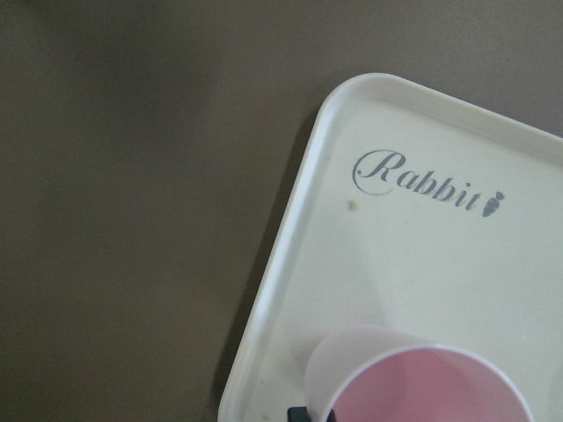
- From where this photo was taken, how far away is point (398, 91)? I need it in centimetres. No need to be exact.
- 23 cm.
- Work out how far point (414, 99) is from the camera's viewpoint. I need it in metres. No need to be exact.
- 0.23 m.
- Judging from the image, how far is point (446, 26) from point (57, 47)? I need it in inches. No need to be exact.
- 8 in.
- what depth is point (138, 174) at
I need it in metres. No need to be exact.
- 0.22 m.
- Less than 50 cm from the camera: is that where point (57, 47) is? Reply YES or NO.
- YES.
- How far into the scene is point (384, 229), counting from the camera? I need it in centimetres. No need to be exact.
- 23 cm.
